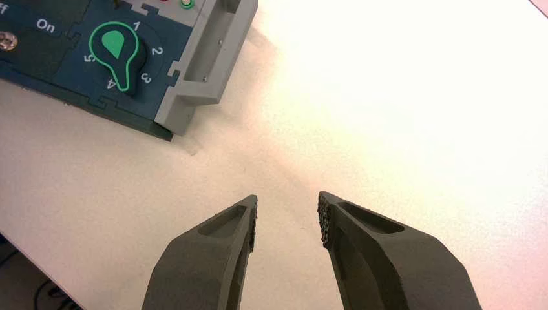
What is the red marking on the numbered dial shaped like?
The dial's marking is green, shaped like a teardrop.
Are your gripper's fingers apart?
Yes, there is an open gap between them.
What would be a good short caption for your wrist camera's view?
Open gripper near a control panel
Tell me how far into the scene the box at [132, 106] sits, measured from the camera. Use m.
Close to 0.255 m.
